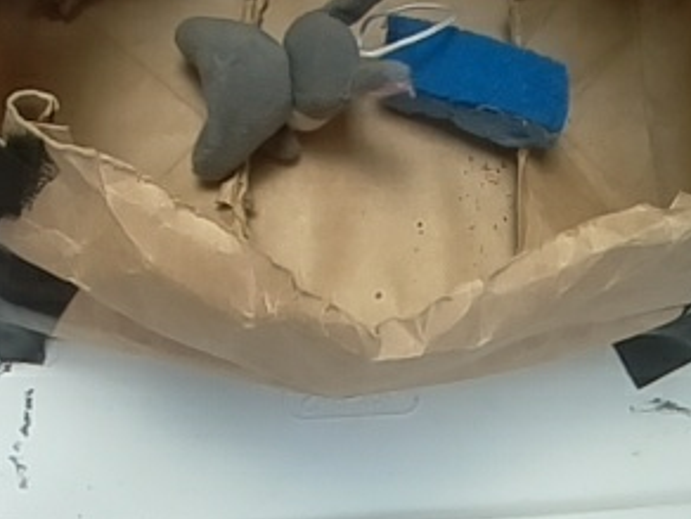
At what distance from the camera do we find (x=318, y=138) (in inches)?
11.47

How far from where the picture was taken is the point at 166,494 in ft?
0.86

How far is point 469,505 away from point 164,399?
0.376ft

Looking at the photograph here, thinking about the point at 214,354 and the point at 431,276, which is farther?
the point at 431,276

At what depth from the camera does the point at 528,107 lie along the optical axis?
0.27 meters

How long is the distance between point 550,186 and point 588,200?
14 mm

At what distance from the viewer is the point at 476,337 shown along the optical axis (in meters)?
0.18

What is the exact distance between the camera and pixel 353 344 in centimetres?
16.8

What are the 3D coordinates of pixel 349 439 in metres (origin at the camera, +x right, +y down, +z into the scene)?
(0.002, 0.063, 0.271)

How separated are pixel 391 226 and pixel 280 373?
0.12 meters

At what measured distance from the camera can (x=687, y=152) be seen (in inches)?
10.84

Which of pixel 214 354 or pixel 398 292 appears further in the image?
pixel 398 292

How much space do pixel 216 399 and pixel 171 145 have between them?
0.307 ft

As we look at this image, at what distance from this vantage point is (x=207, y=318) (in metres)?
0.17

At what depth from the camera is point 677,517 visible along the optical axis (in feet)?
0.90

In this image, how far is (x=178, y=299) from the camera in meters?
0.16

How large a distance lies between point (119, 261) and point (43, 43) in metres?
0.17

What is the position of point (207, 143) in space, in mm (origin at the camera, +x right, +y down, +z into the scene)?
(-46, -39, 268)

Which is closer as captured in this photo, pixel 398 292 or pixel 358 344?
pixel 358 344

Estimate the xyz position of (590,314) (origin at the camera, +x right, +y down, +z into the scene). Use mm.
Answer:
(57, 12, 187)

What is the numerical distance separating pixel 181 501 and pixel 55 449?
0.05m
